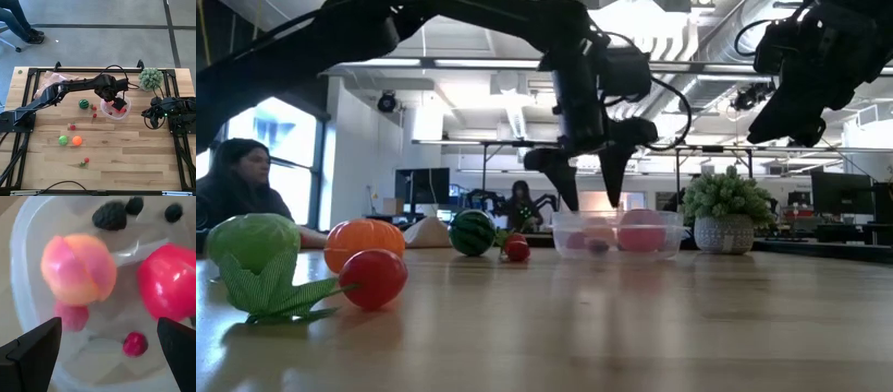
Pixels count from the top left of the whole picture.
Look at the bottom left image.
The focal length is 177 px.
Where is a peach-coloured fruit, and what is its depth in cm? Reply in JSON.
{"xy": [79, 269], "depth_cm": 10.9}
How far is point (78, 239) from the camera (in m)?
0.114
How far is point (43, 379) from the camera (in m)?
0.080
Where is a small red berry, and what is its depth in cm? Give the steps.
Location: (135, 343)
Opposite edges: (129, 356), (141, 333)
Size in the image = sqrt((141 - 129)^2 + (356 - 333)^2) = 26 px
Real size ≈ 2.5 cm
Distance = focal length * real size / size in the image = 177 * 2.5 / 26 = 17.0 cm
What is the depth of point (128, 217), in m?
0.156
